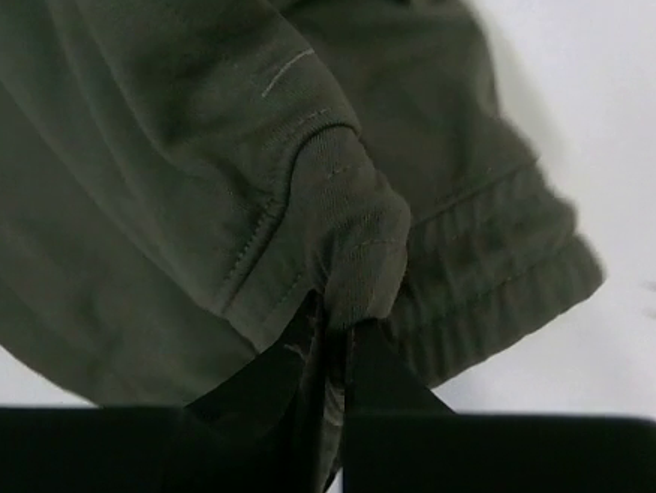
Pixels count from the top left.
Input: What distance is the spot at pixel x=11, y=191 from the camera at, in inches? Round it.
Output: Estimated at 8 inches.
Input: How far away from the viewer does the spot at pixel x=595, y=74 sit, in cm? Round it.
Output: Approximately 24 centimetres.
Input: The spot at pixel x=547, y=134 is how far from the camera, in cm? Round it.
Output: Roughly 24 centimetres.
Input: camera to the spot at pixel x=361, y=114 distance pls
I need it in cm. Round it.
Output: 21 centimetres from the camera.
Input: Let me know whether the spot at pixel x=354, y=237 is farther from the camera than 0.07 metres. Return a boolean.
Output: true
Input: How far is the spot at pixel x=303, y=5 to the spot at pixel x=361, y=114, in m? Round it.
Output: Looks like 0.04 metres.
